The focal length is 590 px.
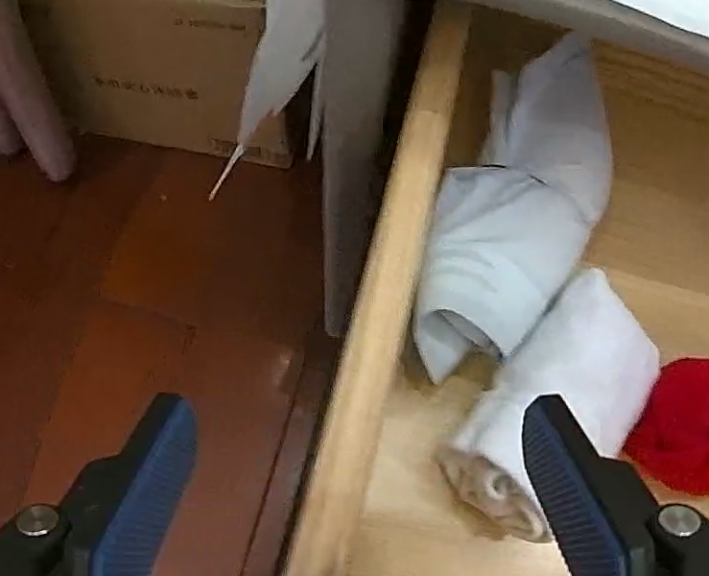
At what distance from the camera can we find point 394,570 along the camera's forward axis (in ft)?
0.698

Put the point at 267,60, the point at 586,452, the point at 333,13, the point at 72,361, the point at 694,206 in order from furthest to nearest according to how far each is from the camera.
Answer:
the point at 72,361 → the point at 694,206 → the point at 267,60 → the point at 333,13 → the point at 586,452

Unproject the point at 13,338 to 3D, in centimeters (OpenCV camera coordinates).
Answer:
(-37.1, 6.2, 56.8)

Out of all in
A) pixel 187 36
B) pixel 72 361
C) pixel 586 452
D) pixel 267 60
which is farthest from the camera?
pixel 72 361

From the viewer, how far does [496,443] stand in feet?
0.607

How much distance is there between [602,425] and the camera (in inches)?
7.69

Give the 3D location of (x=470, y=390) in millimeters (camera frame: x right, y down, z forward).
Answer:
(48, 43, 242)

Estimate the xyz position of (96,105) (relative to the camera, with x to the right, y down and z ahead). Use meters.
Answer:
(-0.291, -0.200, 0.594)

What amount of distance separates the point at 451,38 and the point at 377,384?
0.142 meters

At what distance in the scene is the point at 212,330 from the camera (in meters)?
0.584

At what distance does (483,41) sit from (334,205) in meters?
0.115

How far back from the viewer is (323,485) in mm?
154

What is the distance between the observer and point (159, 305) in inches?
23.28

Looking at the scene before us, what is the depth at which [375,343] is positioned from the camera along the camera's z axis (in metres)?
0.170

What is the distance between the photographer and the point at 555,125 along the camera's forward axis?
23.6 cm

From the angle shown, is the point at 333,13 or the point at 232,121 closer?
the point at 333,13

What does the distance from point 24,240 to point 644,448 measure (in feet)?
2.131

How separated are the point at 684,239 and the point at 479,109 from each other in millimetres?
129

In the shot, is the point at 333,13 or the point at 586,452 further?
the point at 333,13

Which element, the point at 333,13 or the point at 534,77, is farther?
the point at 534,77

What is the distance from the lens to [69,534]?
73 mm

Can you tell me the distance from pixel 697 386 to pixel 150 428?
19.1cm

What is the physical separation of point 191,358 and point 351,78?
42.8cm
